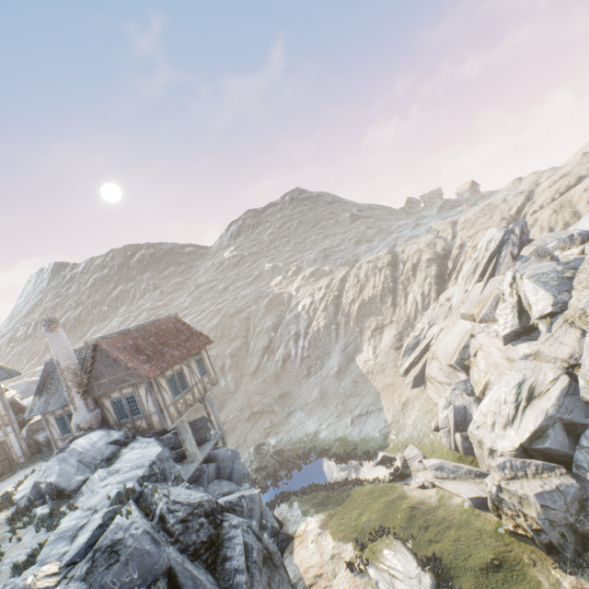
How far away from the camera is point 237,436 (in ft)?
106

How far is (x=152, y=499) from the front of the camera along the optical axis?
10.5 meters

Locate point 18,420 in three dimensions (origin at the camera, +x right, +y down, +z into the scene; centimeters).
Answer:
(-2093, 954, 2236)

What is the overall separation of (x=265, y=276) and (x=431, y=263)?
43.5 metres

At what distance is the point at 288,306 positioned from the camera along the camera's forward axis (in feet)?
183

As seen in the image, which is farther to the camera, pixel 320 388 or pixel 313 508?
pixel 320 388

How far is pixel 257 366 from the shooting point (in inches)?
1692

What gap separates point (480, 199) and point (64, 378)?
239ft

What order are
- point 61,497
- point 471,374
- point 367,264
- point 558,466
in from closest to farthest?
point 61,497 → point 558,466 → point 471,374 → point 367,264

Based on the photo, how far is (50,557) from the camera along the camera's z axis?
27.4ft

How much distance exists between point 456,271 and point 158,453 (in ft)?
120

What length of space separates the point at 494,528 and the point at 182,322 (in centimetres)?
2209

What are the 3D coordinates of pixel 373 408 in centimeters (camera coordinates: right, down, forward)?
(748, 1080, 2798)

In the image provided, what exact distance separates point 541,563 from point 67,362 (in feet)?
79.0

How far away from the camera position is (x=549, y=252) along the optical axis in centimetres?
2098

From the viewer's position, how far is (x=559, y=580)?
35.4ft

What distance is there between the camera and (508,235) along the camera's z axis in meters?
24.9

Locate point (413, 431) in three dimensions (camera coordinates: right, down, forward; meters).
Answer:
(9.33, 10.70, 23.05)

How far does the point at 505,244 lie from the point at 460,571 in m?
23.1

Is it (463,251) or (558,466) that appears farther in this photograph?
(463,251)

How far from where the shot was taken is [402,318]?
37.4 meters

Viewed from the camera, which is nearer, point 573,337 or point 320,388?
point 573,337

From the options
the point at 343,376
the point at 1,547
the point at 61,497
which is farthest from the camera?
the point at 343,376
